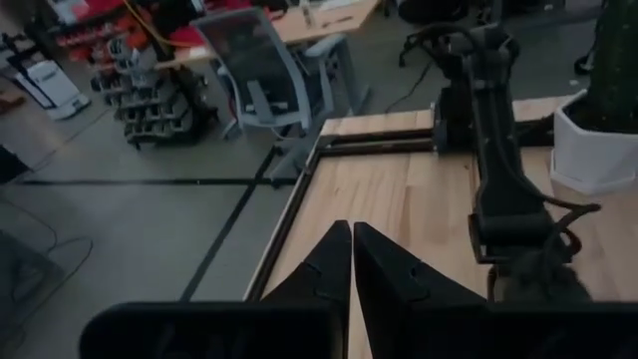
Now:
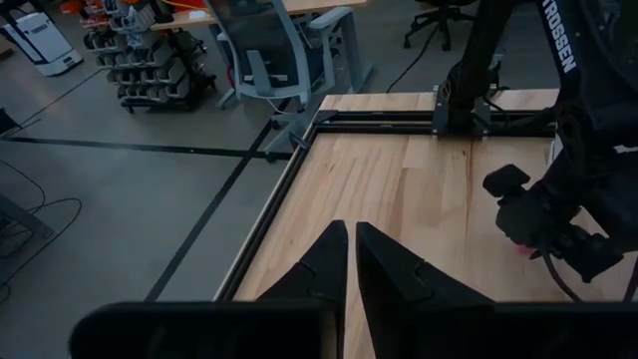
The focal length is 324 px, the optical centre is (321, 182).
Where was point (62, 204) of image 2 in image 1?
[73, 244]
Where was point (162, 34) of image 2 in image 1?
[165, 72]
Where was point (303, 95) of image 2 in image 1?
[304, 120]
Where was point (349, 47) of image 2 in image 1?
[345, 72]
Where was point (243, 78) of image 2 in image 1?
[245, 108]
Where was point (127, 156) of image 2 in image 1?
[135, 191]
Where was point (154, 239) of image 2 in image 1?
[164, 273]
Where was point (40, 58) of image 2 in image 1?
[50, 103]
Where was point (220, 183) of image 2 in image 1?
[228, 213]
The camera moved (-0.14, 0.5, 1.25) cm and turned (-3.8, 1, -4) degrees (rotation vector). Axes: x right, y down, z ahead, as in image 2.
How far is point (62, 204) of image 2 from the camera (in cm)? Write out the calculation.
In image 1: (73, 244)
Lens distortion: small
With the camera's turn undone = (73, 244) rotated by (3.8, -1, 4) degrees = (63, 205)
Disparity in x = 63 - 62 = 1 px, too small to triangulate
Estimated depth ≈ 245.0 cm
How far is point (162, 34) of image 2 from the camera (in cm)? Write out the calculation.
In image 1: (165, 72)
Lens distortion: small
With the camera's turn undone = (165, 72) rotated by (3.8, -1, 4) degrees = (163, 35)
Disparity in x = 163 - 162 = 1 px, too small to triangulate
Estimated depth ≈ 275.7 cm
